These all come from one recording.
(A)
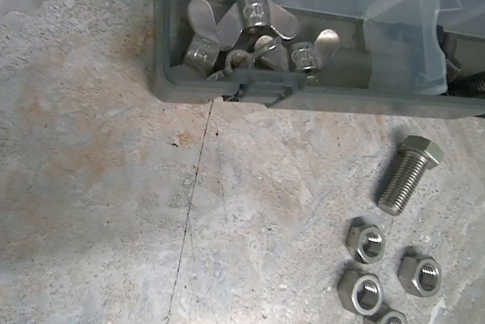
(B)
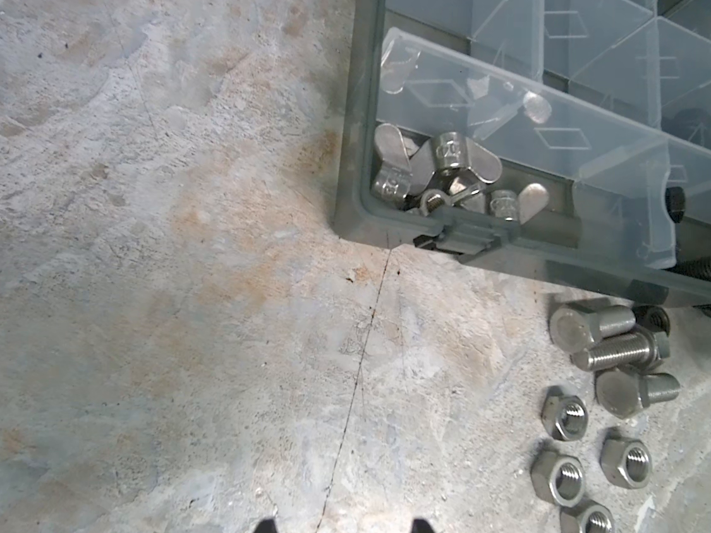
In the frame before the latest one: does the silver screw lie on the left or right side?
right
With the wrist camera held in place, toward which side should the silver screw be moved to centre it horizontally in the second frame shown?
left
